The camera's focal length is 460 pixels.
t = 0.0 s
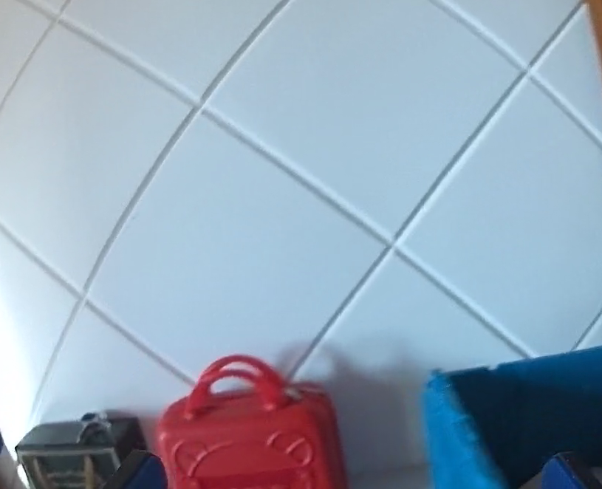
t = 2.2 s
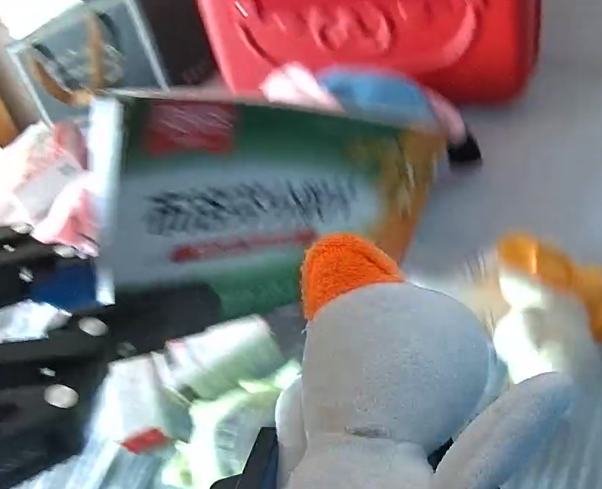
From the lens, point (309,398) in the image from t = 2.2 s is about 9.7 centimetres away.
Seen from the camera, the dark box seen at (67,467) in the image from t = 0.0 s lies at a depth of 72.3 centimetres.
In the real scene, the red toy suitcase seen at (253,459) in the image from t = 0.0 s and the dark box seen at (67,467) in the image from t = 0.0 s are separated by 41.1 centimetres, point to point.
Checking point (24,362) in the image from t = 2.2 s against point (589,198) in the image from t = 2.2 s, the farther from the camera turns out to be point (589,198) in the image from t = 2.2 s.
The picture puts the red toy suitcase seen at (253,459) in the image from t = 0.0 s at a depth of 63.2 centimetres.
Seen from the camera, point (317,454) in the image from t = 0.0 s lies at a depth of 62.5 centimetres.
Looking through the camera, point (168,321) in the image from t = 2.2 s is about 13.2 centimetres away.
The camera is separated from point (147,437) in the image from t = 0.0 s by 83.2 centimetres.
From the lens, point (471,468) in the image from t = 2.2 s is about 6.8 centimetres away.
